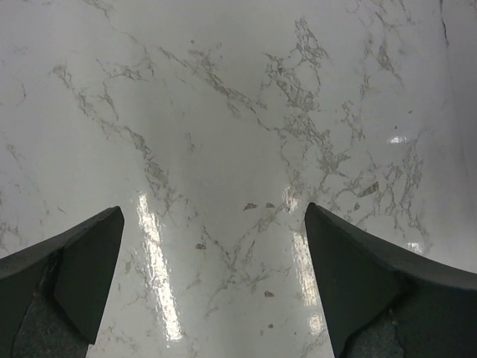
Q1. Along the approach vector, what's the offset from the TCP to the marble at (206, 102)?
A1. 6.9 in

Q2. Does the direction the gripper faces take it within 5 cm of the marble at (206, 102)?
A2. No

